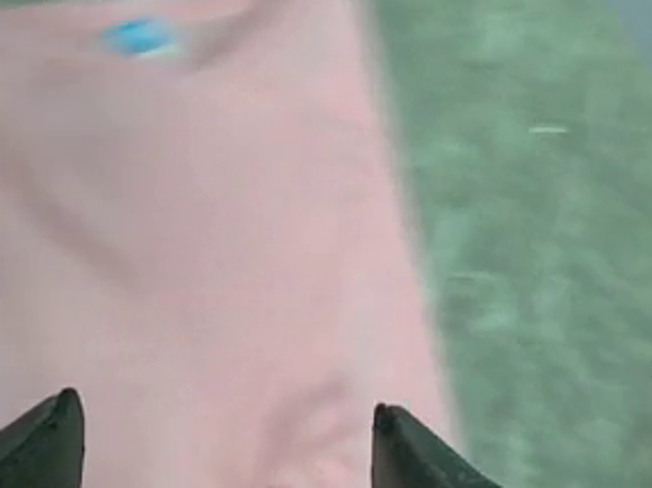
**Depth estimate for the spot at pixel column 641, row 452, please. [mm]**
It's roughly 603mm from the lens.

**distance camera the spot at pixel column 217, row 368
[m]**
The depth is 0.359m.

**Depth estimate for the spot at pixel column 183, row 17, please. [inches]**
I'd estimate 13.6in.

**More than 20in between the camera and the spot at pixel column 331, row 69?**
Nope

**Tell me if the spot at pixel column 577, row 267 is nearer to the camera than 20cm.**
Nope

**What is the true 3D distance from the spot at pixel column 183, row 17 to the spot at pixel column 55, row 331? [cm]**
Approximately 12.9cm.

